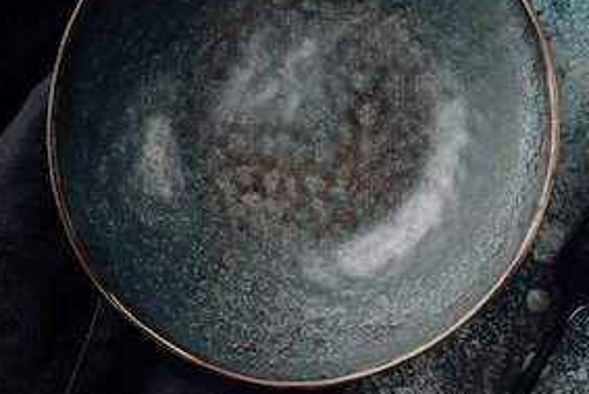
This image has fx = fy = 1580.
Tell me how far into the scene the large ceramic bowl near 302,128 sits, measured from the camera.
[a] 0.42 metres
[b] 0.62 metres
b
